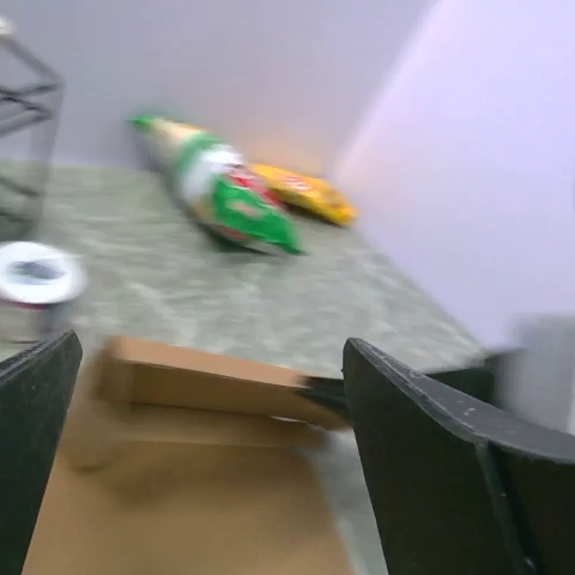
<question>What depth direction, closer to the camera or farther from it, takes the paper box at 176,478 to the green chip bag at 227,198?</question>
<answer>farther</answer>
<question>Toward the paper box at 176,478 in the image: is the green chip bag at 227,198 moved up or down?</question>
<answer>down</answer>
<question>Does the paper box at 176,478 appear to the right of the jaws?</question>
<answer>no</answer>
